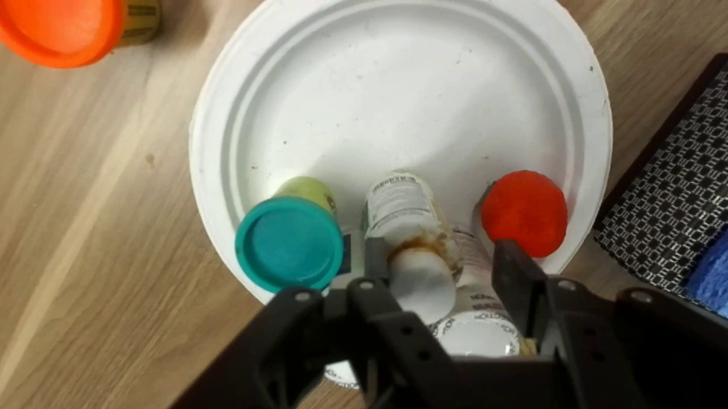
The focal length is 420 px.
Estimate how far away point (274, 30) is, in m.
0.191
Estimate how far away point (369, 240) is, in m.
0.161
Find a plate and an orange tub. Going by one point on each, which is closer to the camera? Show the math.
Plate: at (421, 96), depth ≈ 21.9 cm
Orange tub: at (69, 29), depth ≈ 16.2 cm
Depths: 16.2 < 21.9
Closer: orange tub
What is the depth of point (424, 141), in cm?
22.9
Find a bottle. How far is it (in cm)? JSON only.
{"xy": [401, 208], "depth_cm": 18.7}
